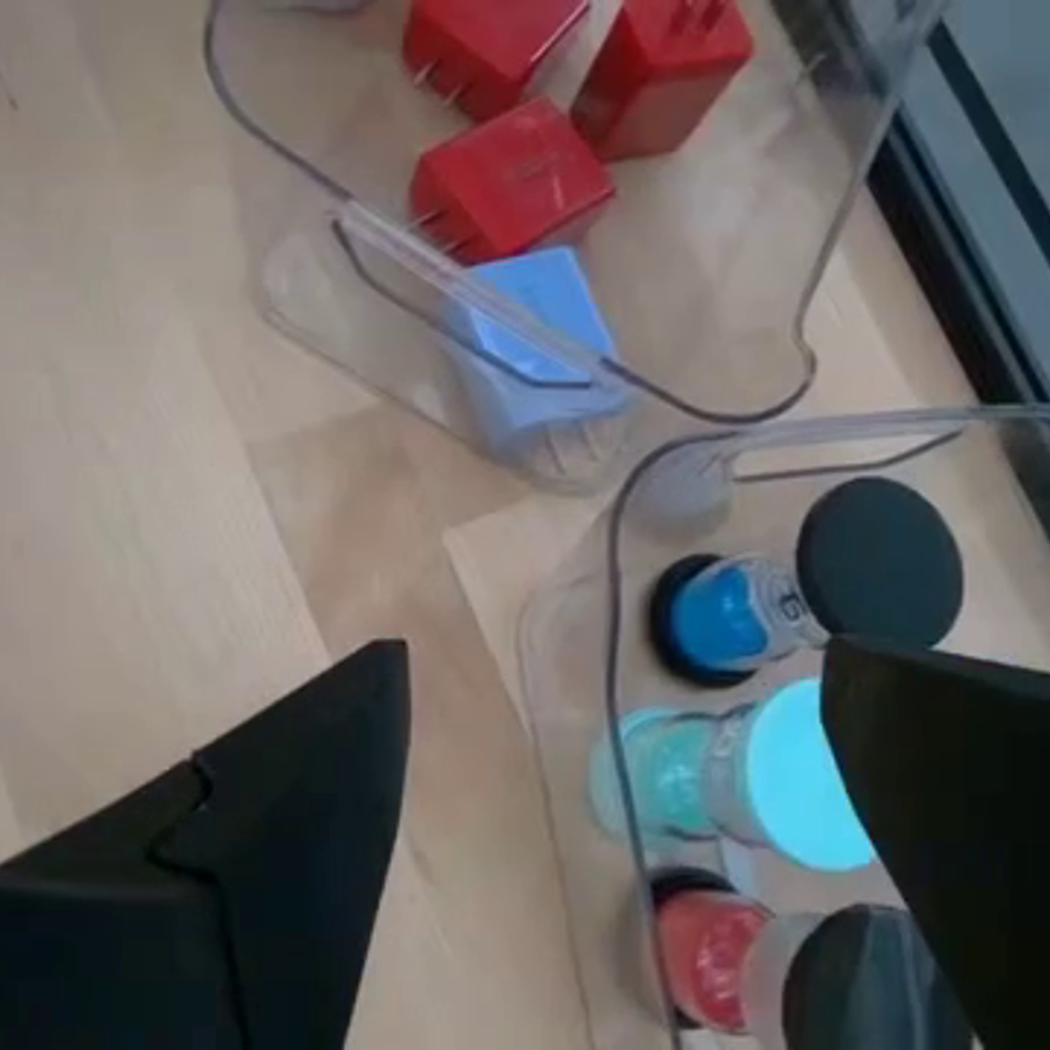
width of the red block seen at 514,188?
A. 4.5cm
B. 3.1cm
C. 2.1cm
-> A. 4.5cm
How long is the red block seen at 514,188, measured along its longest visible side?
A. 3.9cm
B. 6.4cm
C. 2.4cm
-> B. 6.4cm
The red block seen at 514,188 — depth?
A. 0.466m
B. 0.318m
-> B. 0.318m
